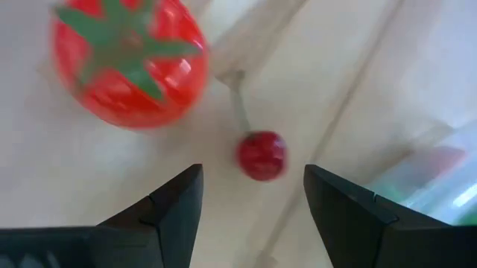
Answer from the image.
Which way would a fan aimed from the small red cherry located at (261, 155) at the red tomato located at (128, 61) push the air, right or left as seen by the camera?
left
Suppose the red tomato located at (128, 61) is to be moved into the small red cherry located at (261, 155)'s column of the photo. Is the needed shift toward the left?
no
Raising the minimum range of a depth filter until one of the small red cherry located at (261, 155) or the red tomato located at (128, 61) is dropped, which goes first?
the red tomato
